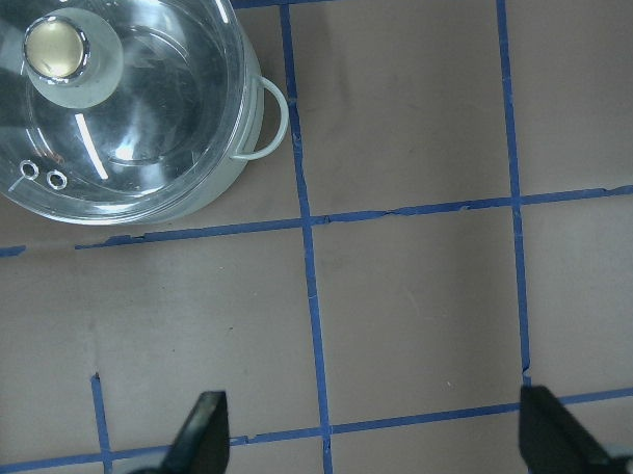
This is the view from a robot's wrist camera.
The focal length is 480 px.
To push the lid at 102,147 closer to the pot handle at 268,86, which way in the camera image should the gripper shove it, right or left?
Answer: right
Measuring the pot handle at 268,86's sideways offset from the gripper along the camera's right-to-left axis, is it negative or positive?
Answer: positive
Someone who gets it wrong says the lid at 102,147 is on which side of the gripper in the camera view, right or left?
Answer: right
